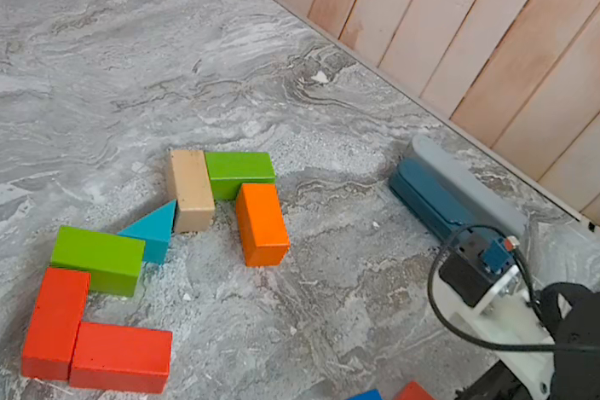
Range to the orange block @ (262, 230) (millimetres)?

464

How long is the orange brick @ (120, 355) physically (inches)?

2.4

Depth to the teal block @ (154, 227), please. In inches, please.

17.0

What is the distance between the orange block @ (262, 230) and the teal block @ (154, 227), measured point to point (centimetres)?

8.6

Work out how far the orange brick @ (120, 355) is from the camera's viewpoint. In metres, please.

0.365

